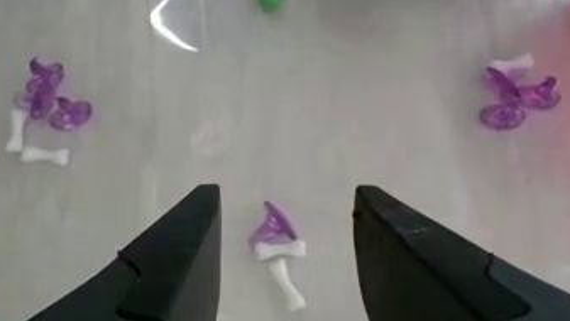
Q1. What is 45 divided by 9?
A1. 45 divided by 9 is 5.

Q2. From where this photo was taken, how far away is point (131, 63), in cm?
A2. approximately 31.2 cm

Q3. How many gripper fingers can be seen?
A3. Two gripper fingers can be seen.

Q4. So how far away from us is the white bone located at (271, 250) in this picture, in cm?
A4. approximately 27.1 cm

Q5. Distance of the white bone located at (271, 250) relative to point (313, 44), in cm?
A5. approximately 12.3 cm

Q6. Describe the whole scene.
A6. A pale, smooth surface holds small groups of translucent purple pieces and white bone-shaped pieces. Two black gripper fingers reach in from the bottom, with one of the groups between them. A bit of something green shows at the top edge.

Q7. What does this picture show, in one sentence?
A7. It shows a gripper's view of small purple and white pieces lying in groups on a pale surface.

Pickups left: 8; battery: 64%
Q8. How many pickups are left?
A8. There are 8 pickups left.

